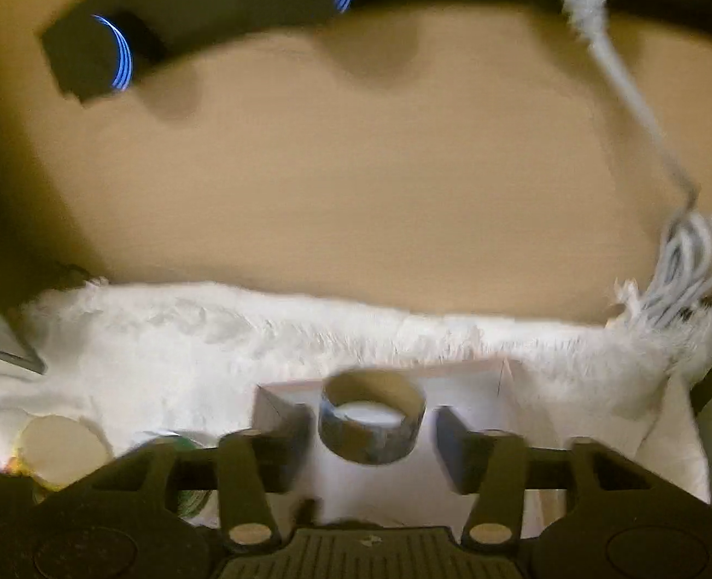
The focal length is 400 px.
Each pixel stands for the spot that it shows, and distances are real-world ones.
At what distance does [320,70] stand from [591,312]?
0.885ft

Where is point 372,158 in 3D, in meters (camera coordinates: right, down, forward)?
(0.010, -0.088, 0.266)

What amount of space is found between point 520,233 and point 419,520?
0.23 m

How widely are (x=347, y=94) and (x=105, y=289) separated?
331 millimetres

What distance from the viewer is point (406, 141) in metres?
0.25

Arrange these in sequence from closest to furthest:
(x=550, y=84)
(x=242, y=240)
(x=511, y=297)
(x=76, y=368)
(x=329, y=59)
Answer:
(x=550, y=84) < (x=329, y=59) < (x=511, y=297) < (x=242, y=240) < (x=76, y=368)

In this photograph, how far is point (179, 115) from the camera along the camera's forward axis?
10.77 inches

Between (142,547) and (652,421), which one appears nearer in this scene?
(142,547)

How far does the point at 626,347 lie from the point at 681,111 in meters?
0.17

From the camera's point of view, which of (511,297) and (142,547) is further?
(511,297)

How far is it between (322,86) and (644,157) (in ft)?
0.70

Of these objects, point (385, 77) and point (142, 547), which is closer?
point (142, 547)

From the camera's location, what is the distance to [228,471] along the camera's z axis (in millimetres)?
73

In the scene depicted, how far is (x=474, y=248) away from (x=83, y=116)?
0.36 metres

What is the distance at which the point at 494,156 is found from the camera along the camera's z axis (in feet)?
0.79

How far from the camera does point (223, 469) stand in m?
0.07

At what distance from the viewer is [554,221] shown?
25.8 cm

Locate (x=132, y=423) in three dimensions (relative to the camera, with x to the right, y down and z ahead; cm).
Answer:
(-24.3, 14.0, 37.7)

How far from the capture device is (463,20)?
0.19 m

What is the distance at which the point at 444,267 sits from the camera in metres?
0.31

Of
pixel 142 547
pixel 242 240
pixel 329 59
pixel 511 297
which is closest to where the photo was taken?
pixel 142 547

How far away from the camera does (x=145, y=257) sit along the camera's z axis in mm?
392

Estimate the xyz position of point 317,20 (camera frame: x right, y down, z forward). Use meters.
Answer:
(-0.022, -0.148, 0.188)
